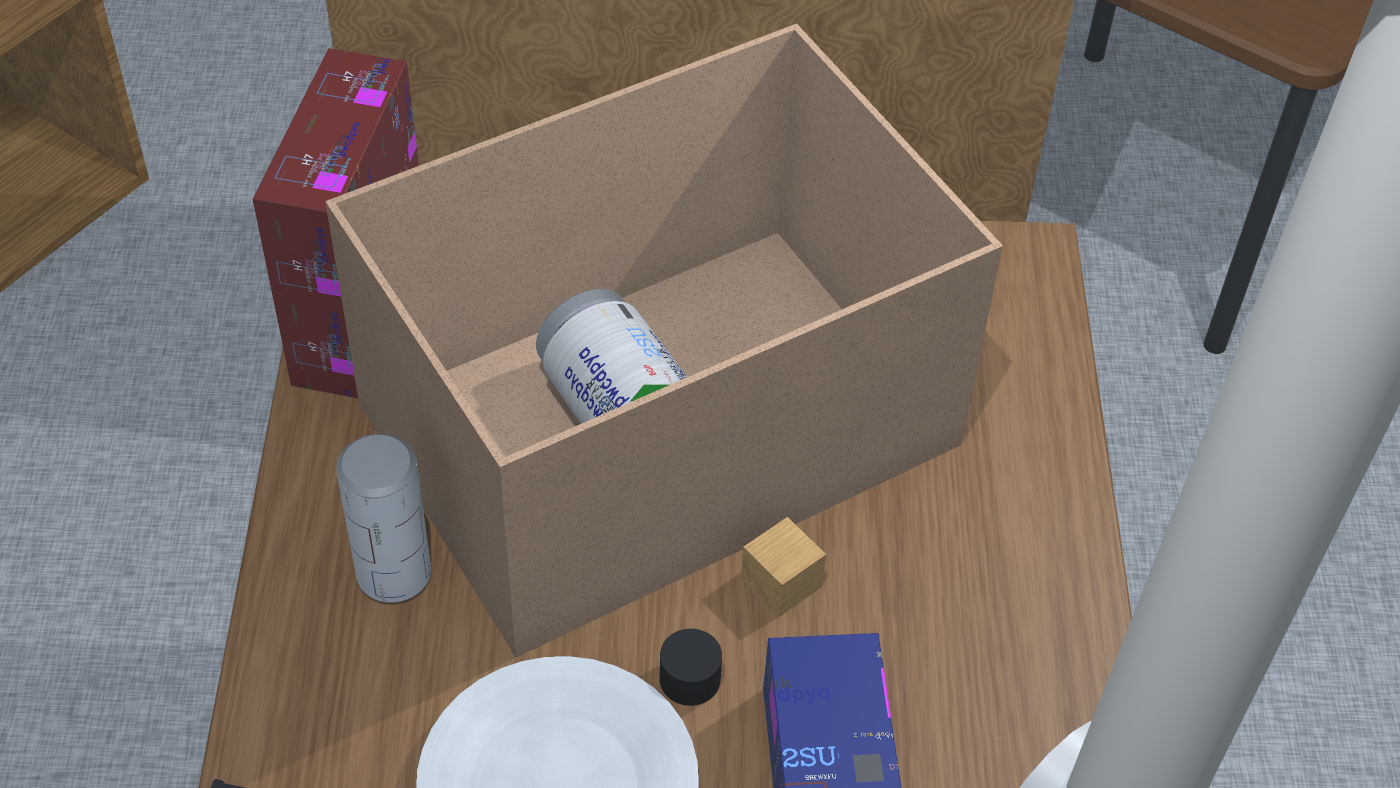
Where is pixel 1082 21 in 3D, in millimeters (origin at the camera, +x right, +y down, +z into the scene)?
(543, -529, 2842)

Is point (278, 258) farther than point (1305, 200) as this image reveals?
Yes

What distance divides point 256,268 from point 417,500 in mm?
1227

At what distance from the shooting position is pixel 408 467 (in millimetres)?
1327

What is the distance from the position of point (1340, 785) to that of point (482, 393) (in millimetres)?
1077

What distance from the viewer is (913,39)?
1.794m

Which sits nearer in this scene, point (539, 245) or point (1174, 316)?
point (539, 245)

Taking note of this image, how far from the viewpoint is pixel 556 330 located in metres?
1.491

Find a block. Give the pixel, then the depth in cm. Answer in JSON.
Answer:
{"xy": [783, 566], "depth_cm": 139.7}

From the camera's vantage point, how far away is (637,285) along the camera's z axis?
1.602 meters

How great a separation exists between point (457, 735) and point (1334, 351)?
74.1 cm

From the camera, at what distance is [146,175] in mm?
2585

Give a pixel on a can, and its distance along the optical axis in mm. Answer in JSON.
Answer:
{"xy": [384, 517], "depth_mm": 1334}

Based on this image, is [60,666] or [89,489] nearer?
[60,666]

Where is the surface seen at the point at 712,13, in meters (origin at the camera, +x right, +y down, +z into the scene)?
(0.011, -0.337, 1.774)

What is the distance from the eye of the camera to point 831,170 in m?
1.522

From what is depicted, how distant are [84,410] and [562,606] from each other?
116.6 cm

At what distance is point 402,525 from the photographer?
4.427 ft

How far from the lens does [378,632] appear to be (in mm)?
1402
